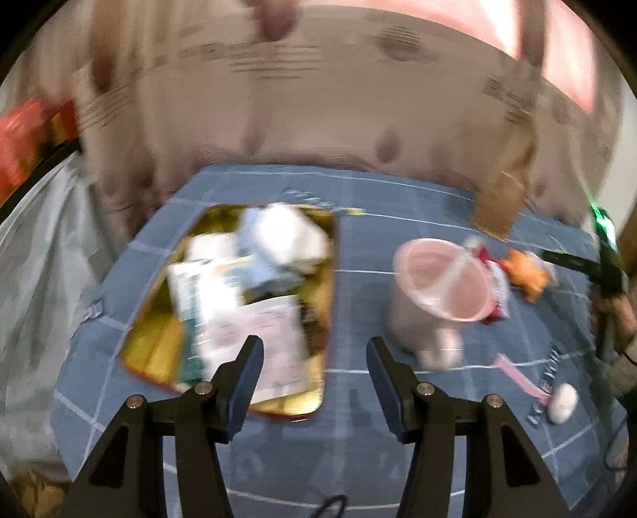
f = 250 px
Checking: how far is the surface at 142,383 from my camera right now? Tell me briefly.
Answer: I'd estimate 18.2 centimetres.
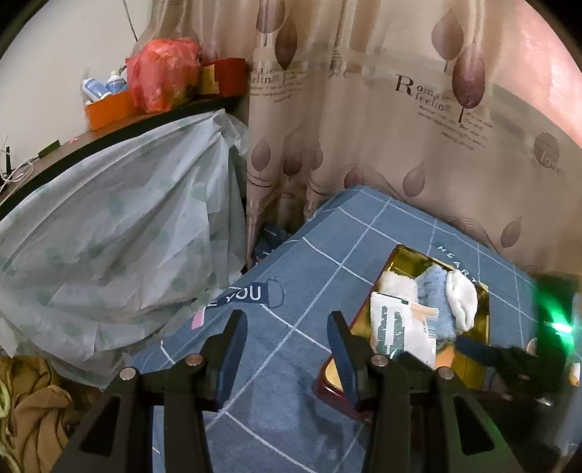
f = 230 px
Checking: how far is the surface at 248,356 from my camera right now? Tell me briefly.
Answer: I'd estimate 21.8 centimetres.
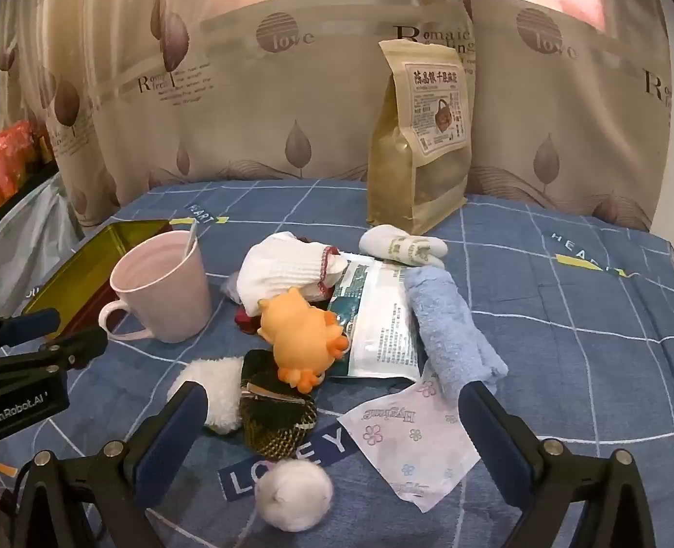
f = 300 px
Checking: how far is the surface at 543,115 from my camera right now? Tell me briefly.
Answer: I'd estimate 34.2 centimetres.
